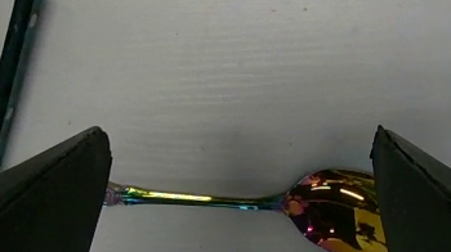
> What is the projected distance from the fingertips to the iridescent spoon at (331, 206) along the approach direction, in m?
0.016 m
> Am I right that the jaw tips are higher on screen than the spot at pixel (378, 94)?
no
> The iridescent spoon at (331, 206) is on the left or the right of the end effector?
right
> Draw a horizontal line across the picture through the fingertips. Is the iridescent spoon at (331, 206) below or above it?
below
